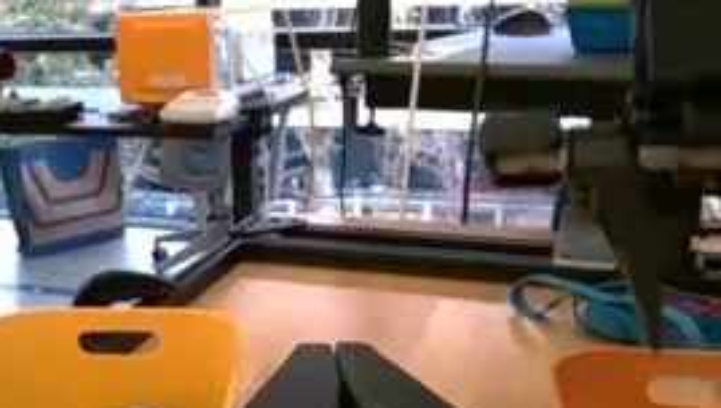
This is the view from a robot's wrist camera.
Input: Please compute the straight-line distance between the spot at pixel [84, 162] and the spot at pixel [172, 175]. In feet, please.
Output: 1.9 feet
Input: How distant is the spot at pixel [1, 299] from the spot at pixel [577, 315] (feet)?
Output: 8.6 feet
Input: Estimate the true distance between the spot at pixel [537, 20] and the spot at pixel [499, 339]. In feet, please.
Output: 2.5 feet
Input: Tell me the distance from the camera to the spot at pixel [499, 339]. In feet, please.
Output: 2.0 feet
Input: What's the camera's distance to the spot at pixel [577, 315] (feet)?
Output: 2.2 feet
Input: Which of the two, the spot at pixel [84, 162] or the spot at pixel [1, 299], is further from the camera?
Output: the spot at pixel [84, 162]
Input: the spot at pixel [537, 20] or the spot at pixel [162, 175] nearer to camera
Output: the spot at pixel [537, 20]
